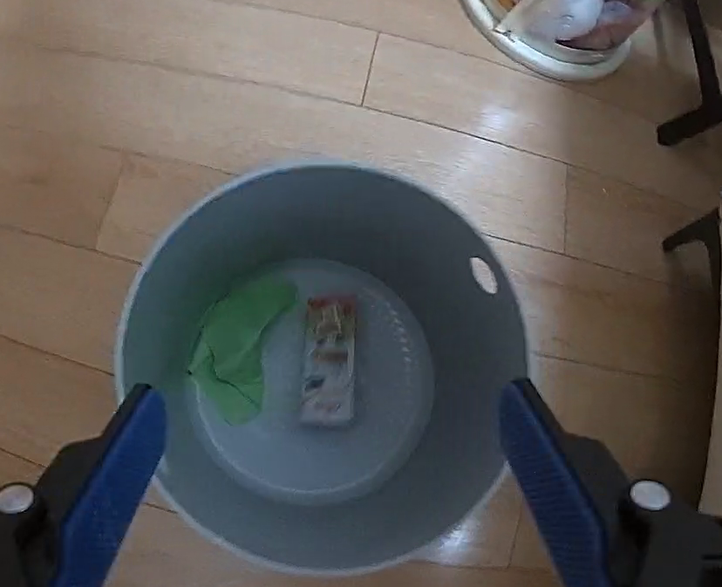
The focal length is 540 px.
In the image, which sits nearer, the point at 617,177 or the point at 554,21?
the point at 554,21

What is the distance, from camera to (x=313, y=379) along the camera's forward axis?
49.7cm

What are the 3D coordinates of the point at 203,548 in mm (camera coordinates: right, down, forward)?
(-155, 261, 482)

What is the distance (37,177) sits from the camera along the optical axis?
530 millimetres

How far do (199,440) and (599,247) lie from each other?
50.1cm

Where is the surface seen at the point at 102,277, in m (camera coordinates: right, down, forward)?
(-0.274, -0.013, 0.522)

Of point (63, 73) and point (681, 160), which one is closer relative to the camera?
point (63, 73)

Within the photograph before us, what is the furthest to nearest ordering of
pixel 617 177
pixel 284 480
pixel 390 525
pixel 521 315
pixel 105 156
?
pixel 617 177
pixel 105 156
pixel 284 480
pixel 390 525
pixel 521 315

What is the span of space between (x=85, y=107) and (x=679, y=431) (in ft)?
2.762

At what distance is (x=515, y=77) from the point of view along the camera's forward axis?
0.645 meters

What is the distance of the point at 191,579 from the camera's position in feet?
1.557

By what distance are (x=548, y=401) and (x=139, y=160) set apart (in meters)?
0.532

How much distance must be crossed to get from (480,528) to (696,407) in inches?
12.98

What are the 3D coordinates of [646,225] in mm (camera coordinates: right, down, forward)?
(377, -83, 629)

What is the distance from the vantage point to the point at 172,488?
0.247 m

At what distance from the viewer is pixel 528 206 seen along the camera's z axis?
0.608 meters

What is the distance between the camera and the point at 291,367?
50.5 centimetres

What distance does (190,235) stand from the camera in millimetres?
290

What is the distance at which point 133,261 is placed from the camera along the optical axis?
531mm

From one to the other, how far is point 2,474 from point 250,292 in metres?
0.349

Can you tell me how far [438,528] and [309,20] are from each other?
0.603 m

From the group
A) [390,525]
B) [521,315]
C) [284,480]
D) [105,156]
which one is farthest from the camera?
[105,156]

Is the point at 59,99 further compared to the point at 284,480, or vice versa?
the point at 59,99
